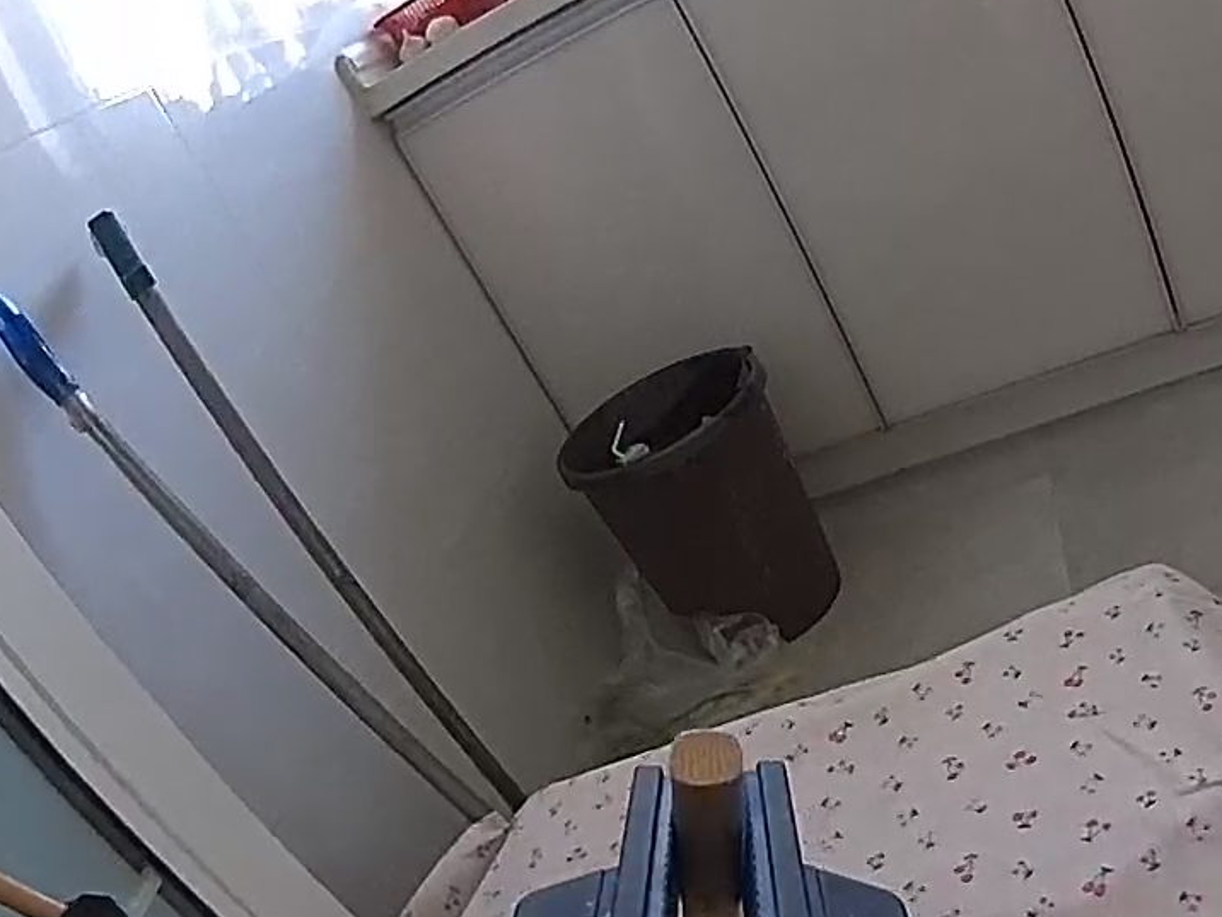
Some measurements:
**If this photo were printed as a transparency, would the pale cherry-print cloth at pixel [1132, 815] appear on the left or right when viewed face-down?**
left

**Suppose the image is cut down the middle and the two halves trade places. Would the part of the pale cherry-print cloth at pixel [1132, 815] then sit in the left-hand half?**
yes

